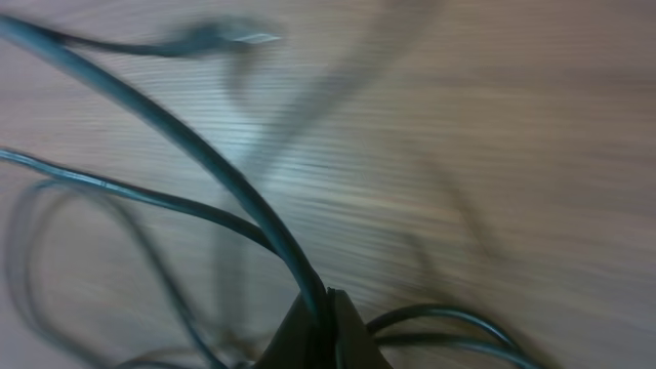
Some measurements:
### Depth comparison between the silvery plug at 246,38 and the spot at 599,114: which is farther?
The silvery plug at 246,38.

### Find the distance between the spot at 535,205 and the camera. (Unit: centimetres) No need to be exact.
10 centimetres.

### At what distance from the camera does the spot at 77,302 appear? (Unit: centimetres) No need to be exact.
19 centimetres.

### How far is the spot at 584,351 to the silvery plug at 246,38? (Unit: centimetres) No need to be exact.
17 centimetres.

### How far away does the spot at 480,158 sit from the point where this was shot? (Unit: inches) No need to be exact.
4 inches.

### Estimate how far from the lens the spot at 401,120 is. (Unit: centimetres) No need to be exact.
12 centimetres.

